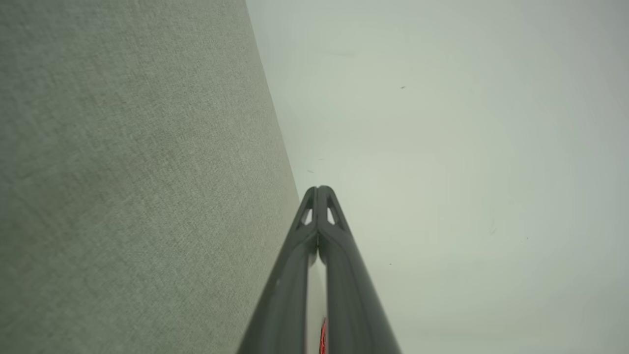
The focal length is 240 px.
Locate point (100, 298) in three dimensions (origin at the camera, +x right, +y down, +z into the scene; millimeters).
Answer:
(-114, 59, 120)

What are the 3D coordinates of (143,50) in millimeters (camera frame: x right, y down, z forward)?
(-117, -93, 155)

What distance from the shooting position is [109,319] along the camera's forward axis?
123 millimetres

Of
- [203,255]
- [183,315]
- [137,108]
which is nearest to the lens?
[137,108]

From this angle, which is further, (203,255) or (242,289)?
(242,289)

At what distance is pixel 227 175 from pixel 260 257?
11.2cm

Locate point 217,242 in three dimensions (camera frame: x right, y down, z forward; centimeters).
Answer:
(-9.0, 5.0, 21.7)

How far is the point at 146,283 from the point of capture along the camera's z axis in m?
0.15

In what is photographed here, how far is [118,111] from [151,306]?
0.402 ft

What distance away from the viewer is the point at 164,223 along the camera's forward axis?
0.533 ft

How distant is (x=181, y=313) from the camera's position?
0.17m

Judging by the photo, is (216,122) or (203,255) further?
(216,122)

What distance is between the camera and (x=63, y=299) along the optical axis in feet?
0.34

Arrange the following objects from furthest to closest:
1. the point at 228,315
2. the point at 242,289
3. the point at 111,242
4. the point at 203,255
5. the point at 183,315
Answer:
the point at 242,289 > the point at 228,315 > the point at 203,255 > the point at 183,315 > the point at 111,242

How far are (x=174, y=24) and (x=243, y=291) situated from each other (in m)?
0.26

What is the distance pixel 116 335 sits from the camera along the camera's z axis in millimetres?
126

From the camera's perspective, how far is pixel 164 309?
0.515 feet

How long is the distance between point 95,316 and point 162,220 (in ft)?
0.21

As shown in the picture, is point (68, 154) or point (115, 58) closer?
point (68, 154)

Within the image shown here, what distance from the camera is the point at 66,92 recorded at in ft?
0.36

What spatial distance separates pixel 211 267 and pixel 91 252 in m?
0.10

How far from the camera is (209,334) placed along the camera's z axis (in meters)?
0.20
